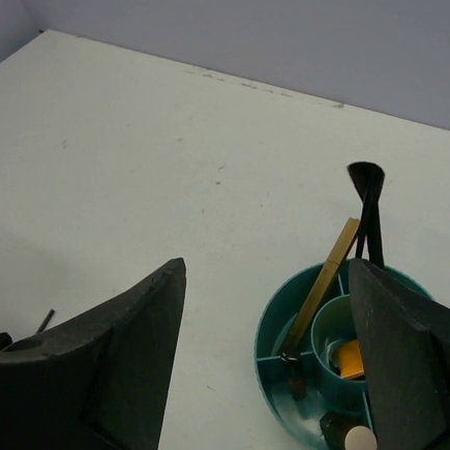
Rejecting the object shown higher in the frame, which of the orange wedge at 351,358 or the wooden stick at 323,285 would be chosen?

The orange wedge.

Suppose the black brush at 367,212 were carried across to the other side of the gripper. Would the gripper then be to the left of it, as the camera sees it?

No.

